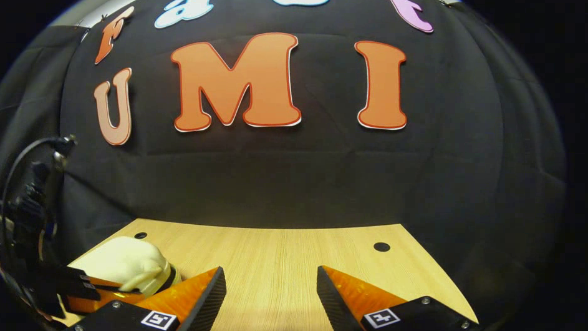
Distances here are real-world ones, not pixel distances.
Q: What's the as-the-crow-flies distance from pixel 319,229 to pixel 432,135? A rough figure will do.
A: 0.50m.
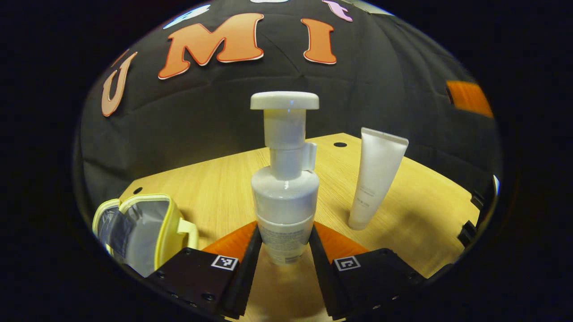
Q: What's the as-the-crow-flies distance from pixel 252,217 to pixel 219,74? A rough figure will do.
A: 0.50m.
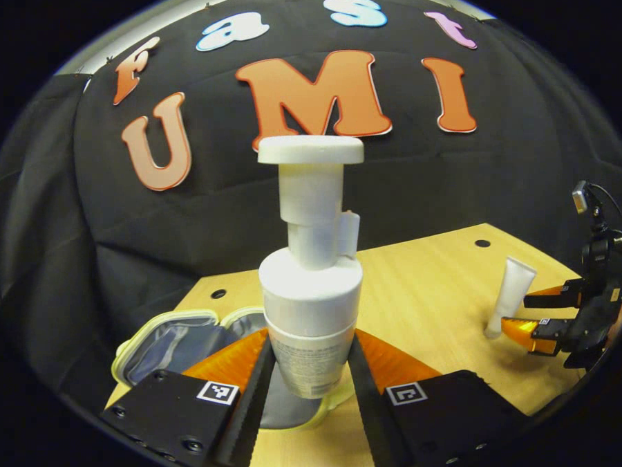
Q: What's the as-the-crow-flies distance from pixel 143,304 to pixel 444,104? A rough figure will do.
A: 1.39m.
